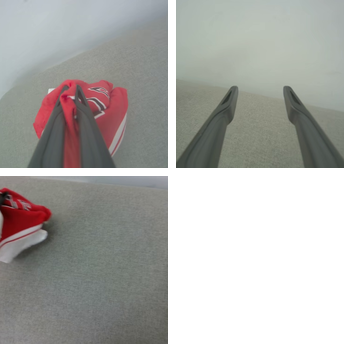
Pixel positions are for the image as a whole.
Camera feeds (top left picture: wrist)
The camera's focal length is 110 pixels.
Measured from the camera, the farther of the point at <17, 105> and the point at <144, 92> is the point at <17, 105>.
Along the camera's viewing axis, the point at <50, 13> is 14.9 in out.
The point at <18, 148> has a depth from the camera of 11.1 in.
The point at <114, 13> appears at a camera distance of 18.5 in.
